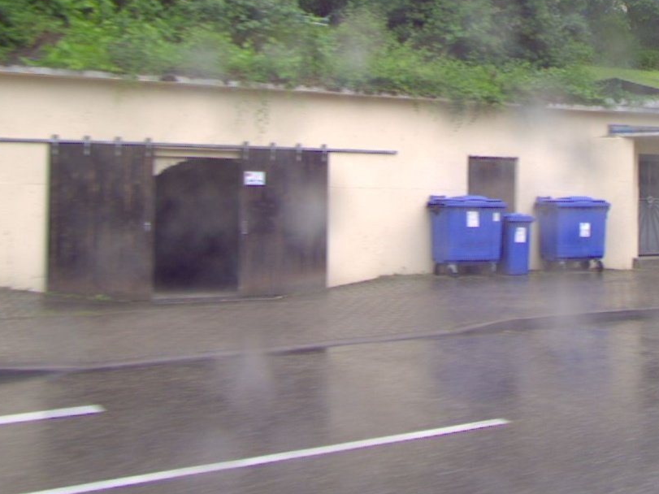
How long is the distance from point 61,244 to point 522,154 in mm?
8194

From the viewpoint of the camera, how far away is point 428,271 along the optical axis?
45.6 feet

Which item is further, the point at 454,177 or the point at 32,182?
the point at 454,177

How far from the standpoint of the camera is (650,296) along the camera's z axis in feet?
37.5

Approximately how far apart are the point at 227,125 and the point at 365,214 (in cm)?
276

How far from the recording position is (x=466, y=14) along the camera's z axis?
15156 mm

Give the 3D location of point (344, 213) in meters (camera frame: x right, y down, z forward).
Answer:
(0.28, -0.56, 13.60)

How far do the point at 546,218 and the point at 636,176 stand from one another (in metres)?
3.45

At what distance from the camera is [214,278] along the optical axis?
15703 millimetres

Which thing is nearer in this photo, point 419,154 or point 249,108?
point 249,108

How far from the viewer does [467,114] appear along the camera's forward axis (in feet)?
46.7

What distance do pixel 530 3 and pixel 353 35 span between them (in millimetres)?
3958

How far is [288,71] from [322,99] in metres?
0.79

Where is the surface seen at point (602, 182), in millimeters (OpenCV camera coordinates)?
(5303, -1194, 15157)

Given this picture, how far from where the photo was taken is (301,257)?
13.4 m

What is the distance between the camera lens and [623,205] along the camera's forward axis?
15.1 metres

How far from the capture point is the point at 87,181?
39.7 ft

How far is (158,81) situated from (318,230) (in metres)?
3.45

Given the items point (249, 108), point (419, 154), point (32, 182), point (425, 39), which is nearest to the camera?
point (32, 182)

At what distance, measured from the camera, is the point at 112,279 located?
1232cm

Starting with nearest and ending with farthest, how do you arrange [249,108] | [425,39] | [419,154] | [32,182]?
1. [32,182]
2. [249,108]
3. [419,154]
4. [425,39]

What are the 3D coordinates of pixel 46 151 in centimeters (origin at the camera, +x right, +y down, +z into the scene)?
(-411, -135, 1192)
